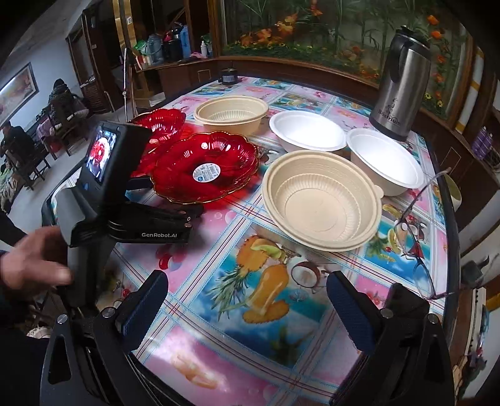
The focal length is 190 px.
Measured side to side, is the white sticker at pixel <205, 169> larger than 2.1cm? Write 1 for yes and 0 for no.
1

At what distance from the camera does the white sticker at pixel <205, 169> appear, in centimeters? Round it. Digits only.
29

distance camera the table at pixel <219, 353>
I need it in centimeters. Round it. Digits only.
15

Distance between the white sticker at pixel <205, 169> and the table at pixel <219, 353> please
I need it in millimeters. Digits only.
257

